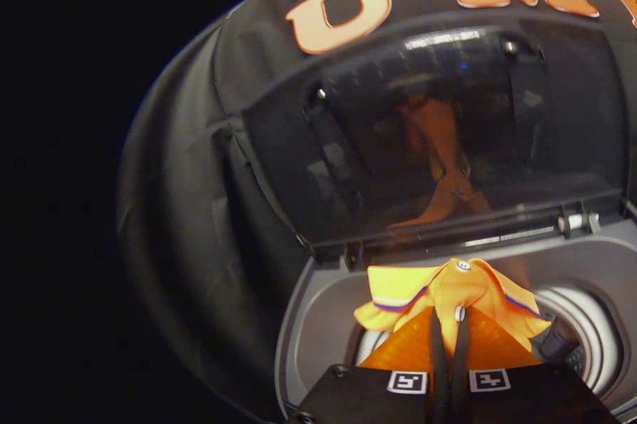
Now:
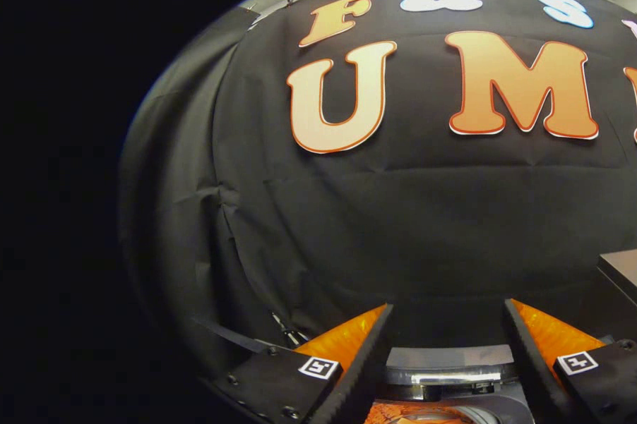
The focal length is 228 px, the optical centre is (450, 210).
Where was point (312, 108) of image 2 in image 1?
[317, 22]
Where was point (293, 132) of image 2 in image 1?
[299, 46]
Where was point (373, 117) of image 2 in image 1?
[381, 9]
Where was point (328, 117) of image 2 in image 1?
[335, 22]
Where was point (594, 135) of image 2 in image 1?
[596, 14]
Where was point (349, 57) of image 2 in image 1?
out of view
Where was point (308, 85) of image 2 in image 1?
[309, 11]
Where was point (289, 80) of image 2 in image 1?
[288, 16]
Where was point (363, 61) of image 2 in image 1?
out of view
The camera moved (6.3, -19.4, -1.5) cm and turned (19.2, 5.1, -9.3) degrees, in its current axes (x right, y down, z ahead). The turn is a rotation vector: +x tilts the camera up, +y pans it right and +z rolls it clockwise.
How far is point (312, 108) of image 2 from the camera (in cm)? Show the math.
In image 1: (317, 22)
Lens distortion: too large to triangulate
Depth by eye ≈ 43.6 cm
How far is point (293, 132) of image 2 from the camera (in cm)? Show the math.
In image 1: (299, 46)
Lens distortion: too large to triangulate
Depth by eye ≈ 45.4 cm
